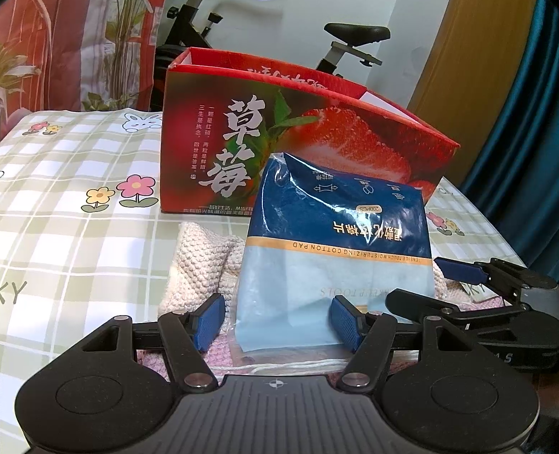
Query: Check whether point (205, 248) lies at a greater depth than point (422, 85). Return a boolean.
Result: False
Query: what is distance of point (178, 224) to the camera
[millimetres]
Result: ~220 mm.
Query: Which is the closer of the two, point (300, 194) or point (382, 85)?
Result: Point (300, 194).
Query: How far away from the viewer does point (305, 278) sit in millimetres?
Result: ~154 mm.
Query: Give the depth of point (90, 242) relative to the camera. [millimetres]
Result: ~176 mm.
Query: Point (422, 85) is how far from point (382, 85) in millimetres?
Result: ~404 mm.
